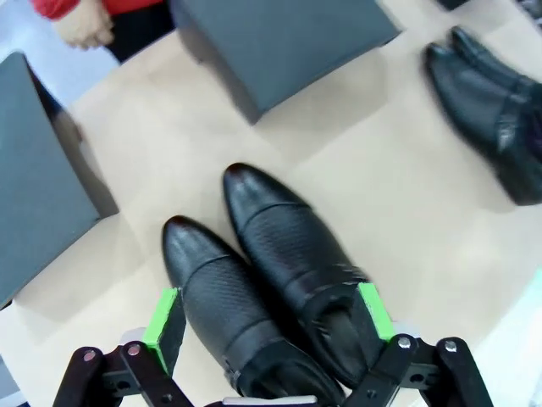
**Question:** Need the closer of the spot at pixel (x=41, y=62) and the spot at pixel (x=391, y=331) to the camera.
**Answer:** the spot at pixel (x=391, y=331)

**Question:** How far is the spot at pixel (x=171, y=125) to the spot at pixel (x=65, y=77)?
**Answer:** 149.5cm

**Question:** Camera-wise, the spot at pixel (x=368, y=90) or the spot at pixel (x=65, y=77), which is closer?
**Answer:** the spot at pixel (x=368, y=90)

**Question:** For this image, determine the depth of the spot at pixel (x=124, y=263).
**Answer:** 31.6cm

**Question:** the depth at the spot at pixel (x=171, y=125)?
**Answer:** 34.7cm

**Question:** what depth is the spot at pixel (x=130, y=300) at
**Answer:** 30.9cm

**Question:** How long would a straight line from the spot at pixel (x=41, y=62) to the spot at pixel (x=130, y=300) be?
**Answer:** 185.7cm

